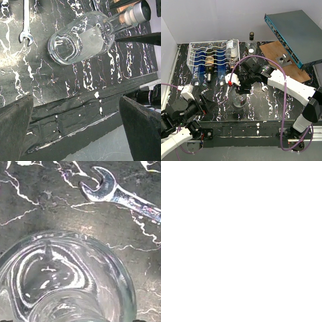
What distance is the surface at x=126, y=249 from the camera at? About 13.2 inches.
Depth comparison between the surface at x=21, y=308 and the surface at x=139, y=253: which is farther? The surface at x=139, y=253.
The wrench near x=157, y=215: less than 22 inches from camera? Yep.
